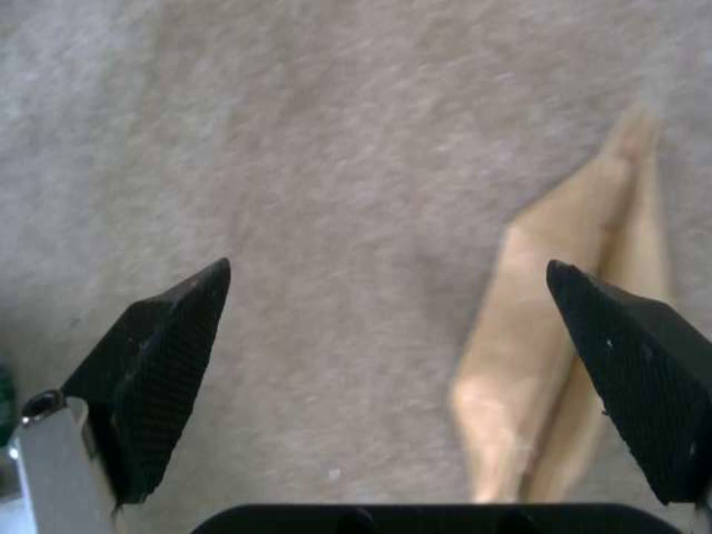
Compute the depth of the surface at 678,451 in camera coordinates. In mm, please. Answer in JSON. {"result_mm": 72}
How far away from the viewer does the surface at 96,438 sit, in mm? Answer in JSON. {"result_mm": 69}
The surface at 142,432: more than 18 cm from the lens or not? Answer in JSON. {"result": false}
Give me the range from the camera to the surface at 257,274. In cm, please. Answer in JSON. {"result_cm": 31}
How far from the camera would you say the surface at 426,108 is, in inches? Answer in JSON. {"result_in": 12}
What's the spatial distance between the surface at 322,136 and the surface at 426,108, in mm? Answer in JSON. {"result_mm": 88}
